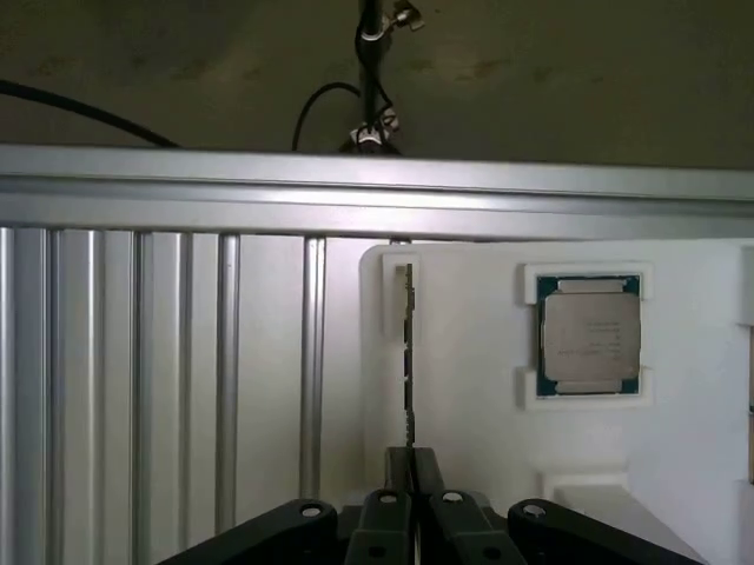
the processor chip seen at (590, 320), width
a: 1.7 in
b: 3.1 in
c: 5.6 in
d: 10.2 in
a

